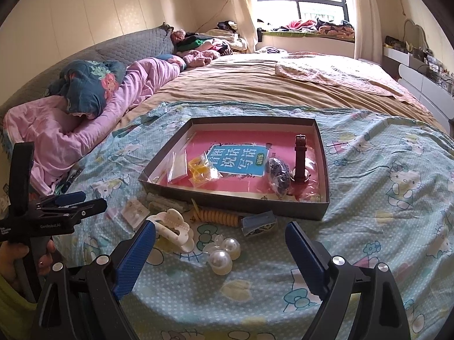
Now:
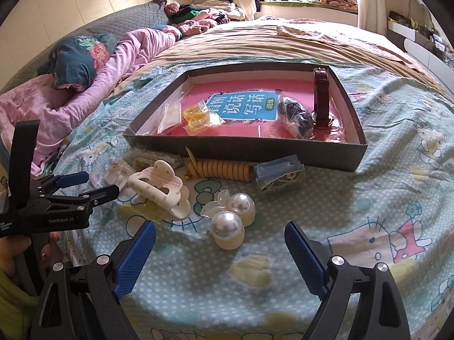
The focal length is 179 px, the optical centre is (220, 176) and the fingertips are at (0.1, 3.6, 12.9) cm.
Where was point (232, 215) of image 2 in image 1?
[224, 253]
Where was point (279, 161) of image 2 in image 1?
[260, 215]
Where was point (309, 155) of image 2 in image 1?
[284, 209]
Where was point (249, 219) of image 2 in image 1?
[236, 255]
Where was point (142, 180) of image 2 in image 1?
[158, 222]
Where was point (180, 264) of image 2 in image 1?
[186, 284]
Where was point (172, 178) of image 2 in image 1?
[181, 223]
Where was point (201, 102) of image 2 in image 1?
[203, 154]
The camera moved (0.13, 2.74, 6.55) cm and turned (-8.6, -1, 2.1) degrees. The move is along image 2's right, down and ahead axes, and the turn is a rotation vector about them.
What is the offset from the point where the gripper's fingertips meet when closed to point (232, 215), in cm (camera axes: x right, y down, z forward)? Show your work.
Match in image 1: (224, 253)
Lens distortion: small
Corrected for the turn = (224, 253) rotated by (8.6, 1, -2.1) degrees = (229, 223)
Parallax in y = 223 - 215 = 8 px, too small to triangulate
Estimated depth ≈ 12.7 cm
Right of the camera = (x - centre x) · depth / focal length = (232 - 220) · 12.7 / 179 = 0.9 cm
Down from the camera = (y - centre y) · depth / focal length = (215 - 176) · 12.7 / 179 = 2.8 cm
Offset = (right, down, depth) - fingertips = (0.9, 2.8, 12.7) - (0.1, 3.6, 12.9) = (0.8, -0.8, -0.2) cm
Between the fingers? yes
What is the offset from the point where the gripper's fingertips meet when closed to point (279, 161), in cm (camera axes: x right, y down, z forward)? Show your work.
Match in image 1: (260, 215)
Lens distortion: too large to triangulate
Estimated depth ≈ 14.7 cm
Right of the camera ≈ 5.1 cm
Down from the camera ≈ -1.3 cm
Offset = (right, down, depth) - fingertips = (5.1, -1.3, 14.7) - (0.1, 3.6, 12.9) = (5.0, -4.9, 1.8) cm
Between the fingers? no
